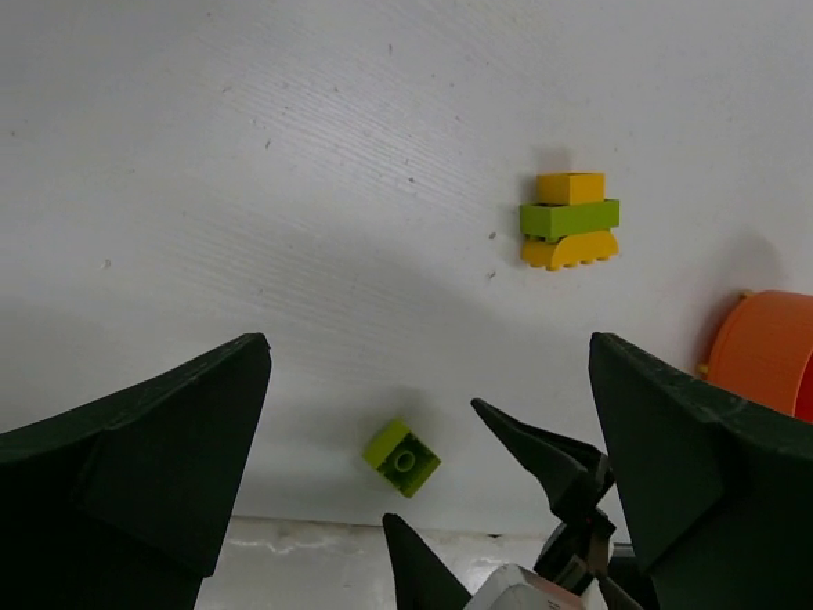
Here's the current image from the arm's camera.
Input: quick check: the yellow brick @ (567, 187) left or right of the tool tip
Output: Easy: right.
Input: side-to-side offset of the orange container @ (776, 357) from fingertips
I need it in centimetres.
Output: That's 28.4 cm right.
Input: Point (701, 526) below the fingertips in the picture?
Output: Yes.
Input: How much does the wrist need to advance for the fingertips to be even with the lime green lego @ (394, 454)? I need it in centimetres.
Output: Approximately 4.7 cm.
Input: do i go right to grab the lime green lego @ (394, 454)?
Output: No
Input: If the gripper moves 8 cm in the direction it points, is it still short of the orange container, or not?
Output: Yes
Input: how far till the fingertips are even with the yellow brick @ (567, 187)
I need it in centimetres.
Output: Estimated 18.7 cm.
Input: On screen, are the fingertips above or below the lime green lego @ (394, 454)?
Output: The fingertips appear above the lime green lego @ (394, 454) in the image.
